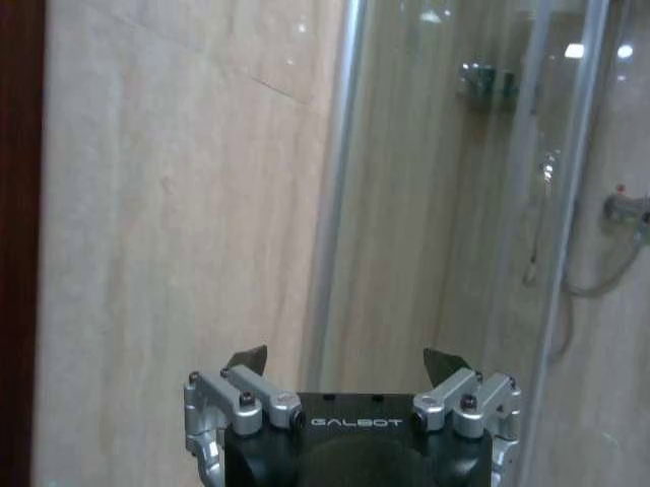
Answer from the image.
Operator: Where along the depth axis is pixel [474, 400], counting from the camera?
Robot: 12.8 centimeters
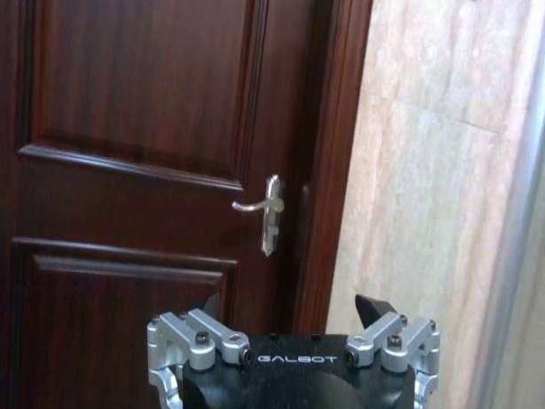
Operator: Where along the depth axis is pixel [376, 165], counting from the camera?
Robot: 62.7 centimeters
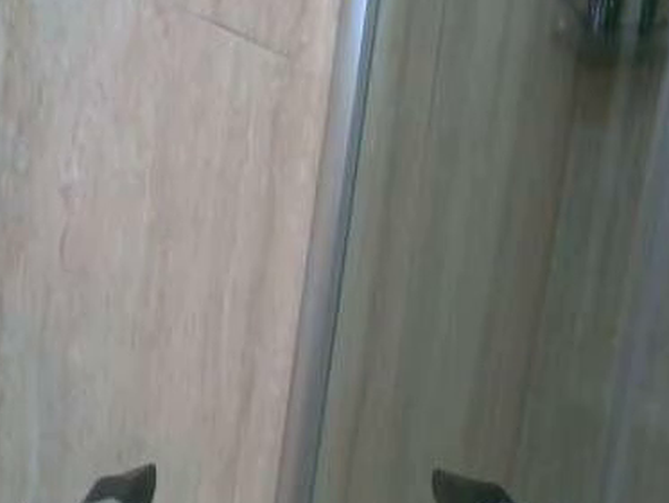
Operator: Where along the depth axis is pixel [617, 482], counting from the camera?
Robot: 58.7 centimeters
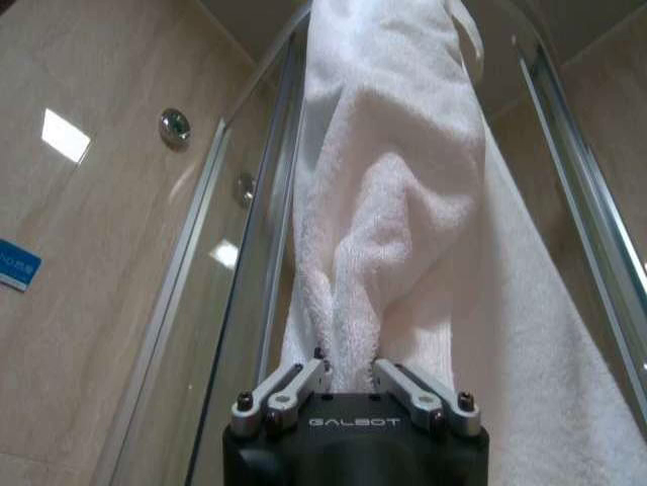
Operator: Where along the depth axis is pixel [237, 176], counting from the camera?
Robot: 109.0 centimeters
